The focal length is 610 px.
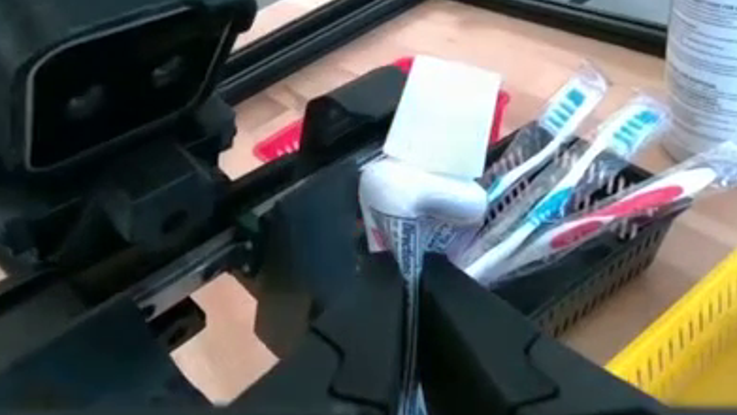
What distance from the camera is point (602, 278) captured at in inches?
12.13

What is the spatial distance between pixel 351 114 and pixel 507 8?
20.09 inches

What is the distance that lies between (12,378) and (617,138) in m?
0.321

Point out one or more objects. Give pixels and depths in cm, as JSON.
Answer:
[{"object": "small white tube", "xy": [426, 140], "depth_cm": 10.5}]

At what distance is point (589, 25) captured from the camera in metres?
0.557

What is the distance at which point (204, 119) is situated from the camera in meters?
0.150

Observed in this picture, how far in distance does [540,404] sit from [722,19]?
343 millimetres

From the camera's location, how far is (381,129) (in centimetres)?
18.2

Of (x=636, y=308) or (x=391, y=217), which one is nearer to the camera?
(x=391, y=217)

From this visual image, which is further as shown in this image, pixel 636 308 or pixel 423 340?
pixel 636 308

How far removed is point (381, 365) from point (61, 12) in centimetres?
7.8

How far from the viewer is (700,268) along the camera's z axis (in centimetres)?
34.8

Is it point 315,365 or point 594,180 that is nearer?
point 315,365

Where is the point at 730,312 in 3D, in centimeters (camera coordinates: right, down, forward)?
(16.8, 4.8, 28.9)

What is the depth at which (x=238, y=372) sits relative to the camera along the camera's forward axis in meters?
0.363

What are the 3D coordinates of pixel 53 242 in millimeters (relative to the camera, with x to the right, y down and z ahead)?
(-72, 8, 139)

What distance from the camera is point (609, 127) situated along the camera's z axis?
351 mm

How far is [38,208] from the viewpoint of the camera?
133 mm
